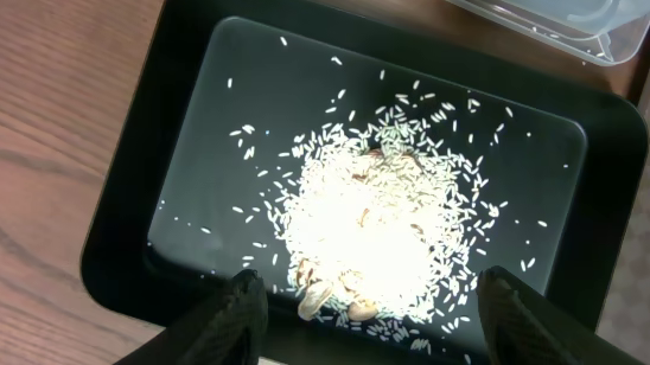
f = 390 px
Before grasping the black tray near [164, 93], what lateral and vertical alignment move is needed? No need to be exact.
0.12m to the left; 0.01m up
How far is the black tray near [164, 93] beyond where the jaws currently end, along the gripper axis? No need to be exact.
0.14m
